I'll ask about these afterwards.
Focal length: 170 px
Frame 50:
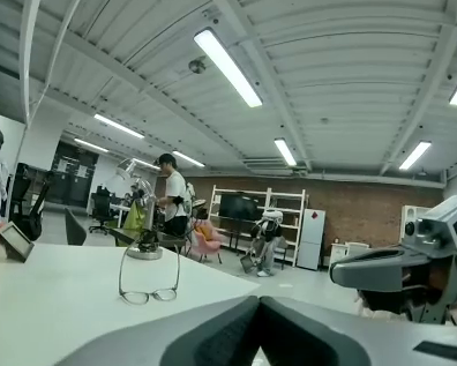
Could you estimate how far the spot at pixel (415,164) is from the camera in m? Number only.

2.71

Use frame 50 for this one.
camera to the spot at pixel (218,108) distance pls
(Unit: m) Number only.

3.18

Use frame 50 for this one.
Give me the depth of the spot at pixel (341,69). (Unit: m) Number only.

1.71

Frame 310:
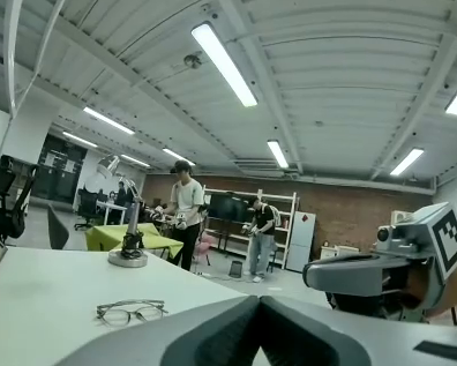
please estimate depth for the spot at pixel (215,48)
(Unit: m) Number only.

1.52

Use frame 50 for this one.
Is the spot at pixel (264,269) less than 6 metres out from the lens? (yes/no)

yes

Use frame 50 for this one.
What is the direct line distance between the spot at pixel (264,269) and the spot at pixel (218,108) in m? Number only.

3.07

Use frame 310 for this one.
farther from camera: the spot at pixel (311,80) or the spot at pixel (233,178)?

spot at pixel (233,178)

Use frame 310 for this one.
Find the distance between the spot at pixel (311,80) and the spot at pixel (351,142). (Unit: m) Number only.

1.74

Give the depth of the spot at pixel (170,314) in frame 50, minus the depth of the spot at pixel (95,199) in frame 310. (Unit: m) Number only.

-3.77

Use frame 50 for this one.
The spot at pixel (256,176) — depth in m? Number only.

5.29

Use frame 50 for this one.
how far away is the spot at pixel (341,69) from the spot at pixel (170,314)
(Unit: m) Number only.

2.65

